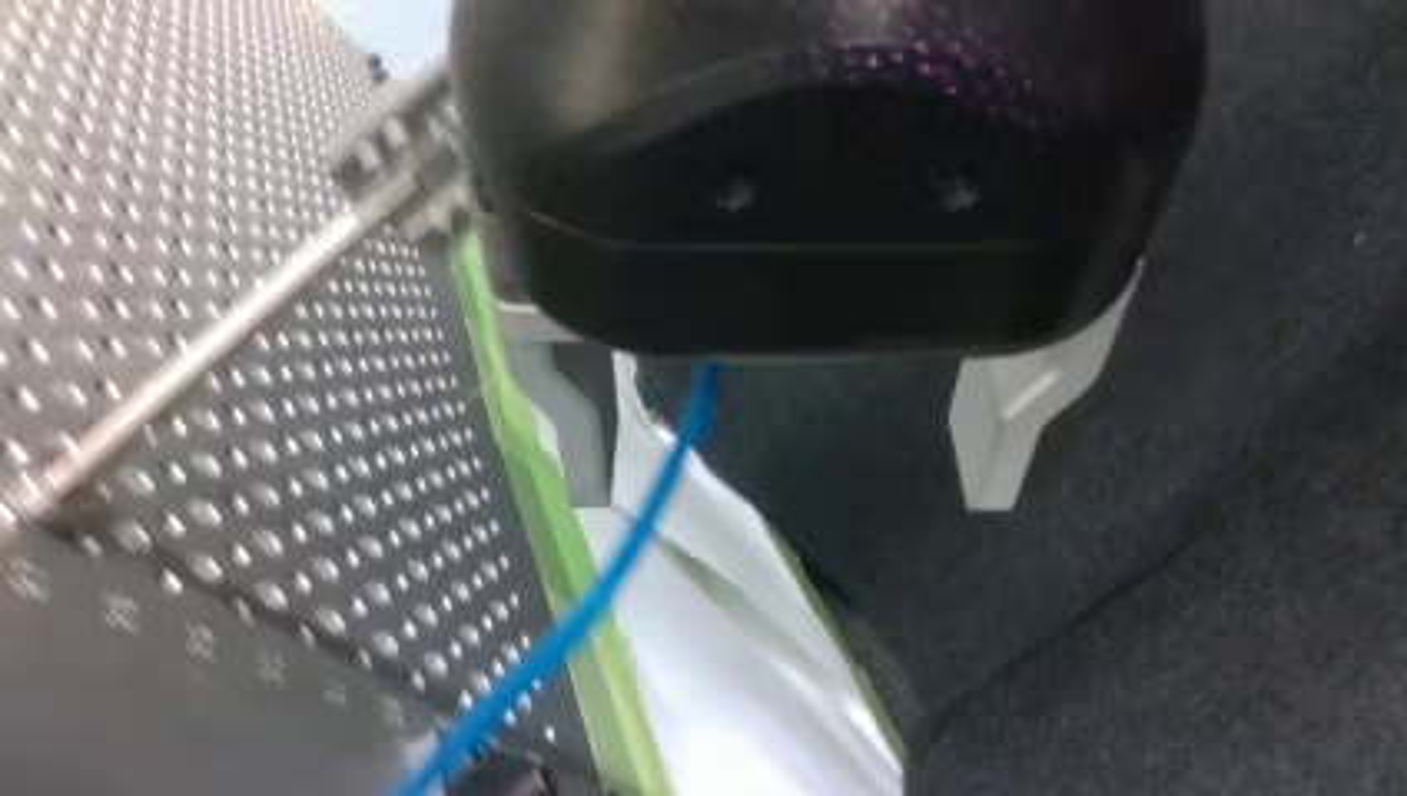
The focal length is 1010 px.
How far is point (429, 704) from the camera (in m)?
0.29
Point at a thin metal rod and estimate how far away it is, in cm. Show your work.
Location: (41, 489)
Edges: (17, 512), (414, 180)
Size in pixels = sqrt((414 - 17)^2 + (512 - 180)^2) = 518 px
True size ≈ 11.4 cm
Depth = focal length * true size / size in pixels = 1010 * 11.4 / 518 = 22.2 cm
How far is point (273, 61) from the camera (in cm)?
58.2
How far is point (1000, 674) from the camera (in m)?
0.77
